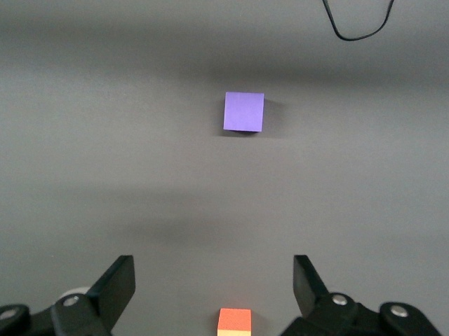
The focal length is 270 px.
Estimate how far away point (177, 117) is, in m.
0.501
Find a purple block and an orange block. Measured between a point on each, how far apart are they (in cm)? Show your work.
Purple block: pixel (243, 111), depth ≈ 43.5 cm
Orange block: pixel (234, 323), depth ≈ 50.3 cm
Offset in the image plane ≈ 38.0 cm
Depth offset = 50.3 - 43.5 = 6.8 cm
Total distance = √(offset in the image plane² + depth offset²) = √(38.0² + 6.8²) = 38.6 cm
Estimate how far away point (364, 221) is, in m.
0.500
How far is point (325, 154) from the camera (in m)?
0.491
